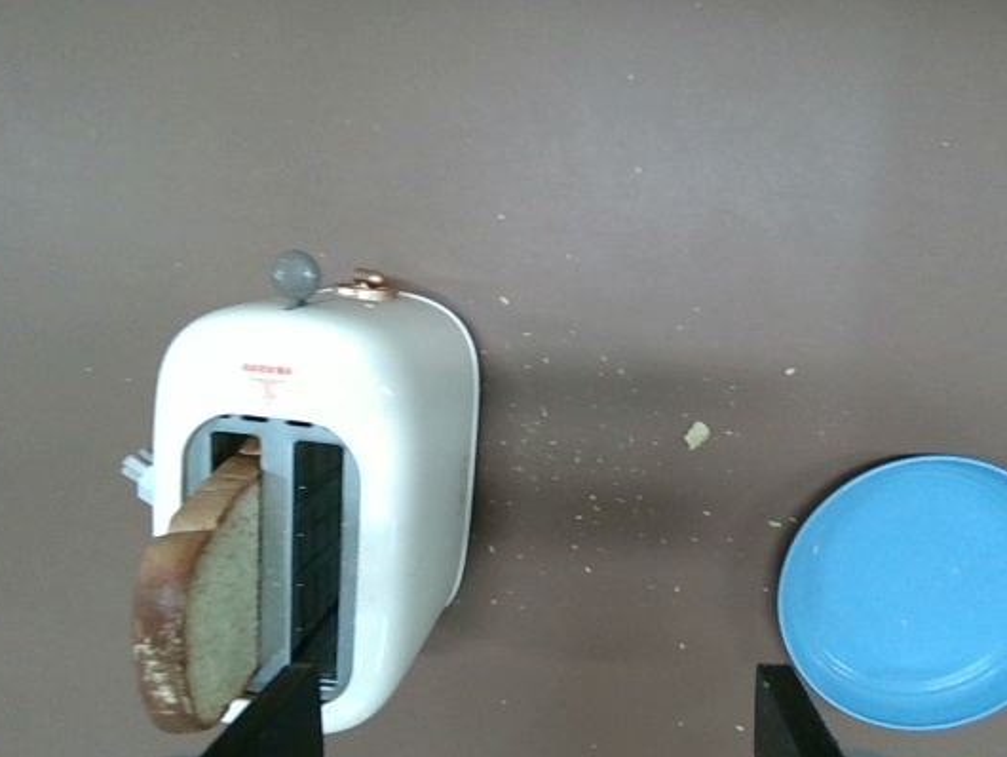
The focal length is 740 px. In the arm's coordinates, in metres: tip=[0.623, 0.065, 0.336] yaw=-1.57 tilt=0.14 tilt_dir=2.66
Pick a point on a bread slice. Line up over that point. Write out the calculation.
Bread slice: pixel (198, 575)
Where the gripper would land: (605, 387)
Error right in the image ≈ -0.159 m
Error up in the image ≈ -0.035 m
Image right, in the arm's axes = (cos(yaw), sin(yaw)) = (cos(-1.57), sin(-1.57)) = (0.001, -1.000)
Image up, in the arm's axes = (-sin(yaw), cos(yaw)) = (1.000, 0.001)
Move = error right · image right + error up · image up = -0.159 · (0.001, -1.000) + (-0.035) · (1.000, 0.001) = (-0.035, 0.159) m
Target = tip + move = (0.623, 0.065) + (-0.035, 0.159) = (0.588, 0.224) m
Distance to move = √((-0.035)² + 0.159²) = 0.163 m
Lined up to begin with (within 0.02 m)? 0.163 ≥ 0.02, so no
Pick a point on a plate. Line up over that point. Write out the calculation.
Plate: pixel (930, 582)
Where the gripper would land: (605, 387)
Error right in the image ≈ 0.223 m
Error up in the image ≈ -0.137 m
Image right, in the arm's axes = (cos(yaw), sin(yaw)) = (cos(-1.57), sin(-1.57)) = (0.001, -1.000)
Image up, in the arm's axes = (-sin(yaw), cos(yaw)) = (1.000, 0.001)
Move = error right · image right + error up · image up = 0.223 · (0.001, -1.000) + (-0.137) · (1.000, 0.001) = (-0.137, -0.223) m
Target = tip + move = (0.623, 0.065) + (-0.137, -0.223) = (0.486, -0.158) m
Distance to move = √((-0.137)² + (-0.223)²) = 0.262 m
Lined up to begin with (within 0.02 m)? 0.262 ≥ 0.02, so no
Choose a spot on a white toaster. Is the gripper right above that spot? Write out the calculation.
White toaster: pixel (350, 379)
Where the gripper would land: (605, 387)
Error right in the image ≈ -0.111 m
Error up in the image ≈ 0.036 m
Image right, in the arm's axes = (cos(yaw), sin(yaw)) = (cos(-1.57), sin(-1.57)) = (0.001, -1.000)
Image up, in the arm's axes = (-sin(yaw), cos(yaw)) = (1.000, 0.001)
Move = error right · image right + error up · image up = -0.111 · (0.001, -1.000) + 0.036 · (1.000, 0.001) = (0.036, 0.111) m
Target = tip + move = (0.623, 0.065) + (0.036, 0.111) = (0.659, 0.176) m
Distance to move = √(0.036² + 0.111²) = 0.117 m
Lined up (within 0.02 m)? 0.117 ≥ 0.02, so no
